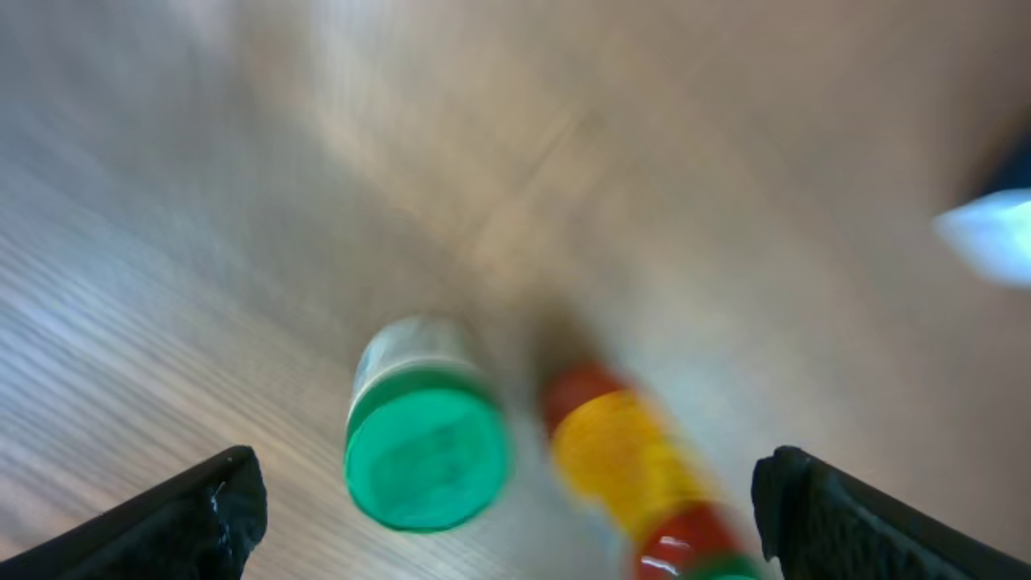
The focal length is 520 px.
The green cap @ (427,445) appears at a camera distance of 21 centimeters.
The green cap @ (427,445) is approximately 6 centimeters in width.
